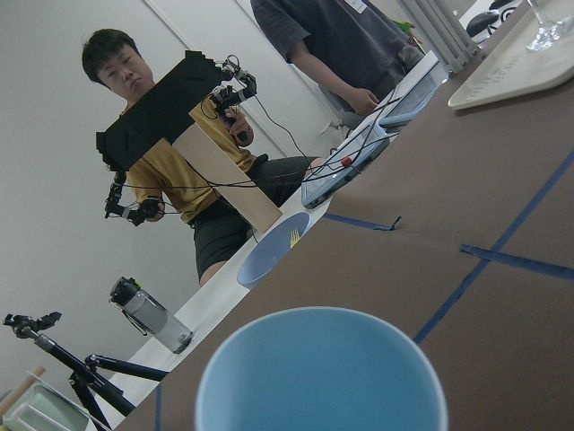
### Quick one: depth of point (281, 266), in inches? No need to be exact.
about 28 inches

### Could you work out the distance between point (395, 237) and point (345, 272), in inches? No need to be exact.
about 3 inches

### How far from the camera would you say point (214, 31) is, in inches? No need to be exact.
about 98 inches

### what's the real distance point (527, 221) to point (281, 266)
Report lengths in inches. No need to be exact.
about 16 inches

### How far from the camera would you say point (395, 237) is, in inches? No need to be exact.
about 20 inches

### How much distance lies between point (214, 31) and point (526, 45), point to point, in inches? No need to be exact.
about 86 inches

